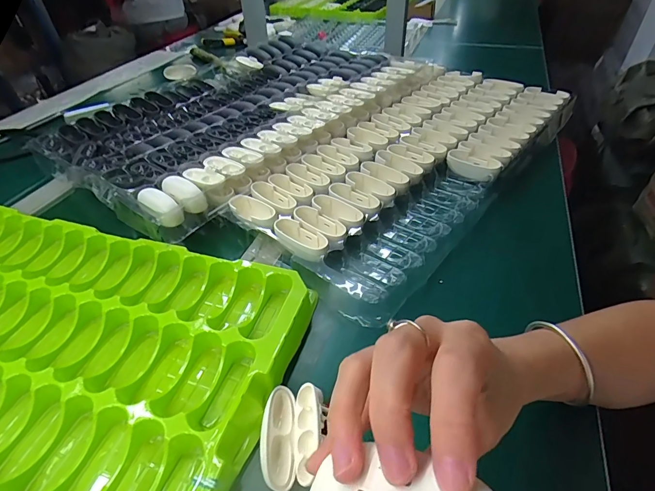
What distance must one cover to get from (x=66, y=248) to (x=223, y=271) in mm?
195

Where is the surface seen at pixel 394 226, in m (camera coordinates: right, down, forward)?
(0.078, -0.022, 0.442)

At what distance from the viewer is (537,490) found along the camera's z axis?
40.2 cm

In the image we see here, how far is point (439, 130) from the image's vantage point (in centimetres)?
56.2

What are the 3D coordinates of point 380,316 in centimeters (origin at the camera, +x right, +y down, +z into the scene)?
(4.8, 6.5, 34.5)

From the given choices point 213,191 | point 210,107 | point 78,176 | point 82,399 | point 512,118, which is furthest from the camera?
point 210,107

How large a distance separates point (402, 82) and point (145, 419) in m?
0.626

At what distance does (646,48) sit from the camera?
5.308ft

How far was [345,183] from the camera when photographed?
1.558 feet

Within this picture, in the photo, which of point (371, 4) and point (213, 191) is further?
point (371, 4)

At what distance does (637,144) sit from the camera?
50.90 inches

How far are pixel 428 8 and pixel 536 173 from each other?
0.880m

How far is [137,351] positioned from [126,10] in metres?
2.719

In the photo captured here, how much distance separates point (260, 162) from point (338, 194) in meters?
0.111

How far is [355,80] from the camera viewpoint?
672 mm

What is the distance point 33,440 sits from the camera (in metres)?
0.284

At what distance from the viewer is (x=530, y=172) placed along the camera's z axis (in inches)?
21.63

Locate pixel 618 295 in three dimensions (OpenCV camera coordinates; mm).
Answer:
(841, 143, 1094)

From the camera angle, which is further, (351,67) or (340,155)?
(351,67)

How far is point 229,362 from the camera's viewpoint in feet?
0.994

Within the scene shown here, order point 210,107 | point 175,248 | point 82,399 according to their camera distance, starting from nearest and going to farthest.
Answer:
point 82,399, point 175,248, point 210,107

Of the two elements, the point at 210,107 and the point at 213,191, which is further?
the point at 210,107

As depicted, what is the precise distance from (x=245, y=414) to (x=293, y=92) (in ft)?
1.811
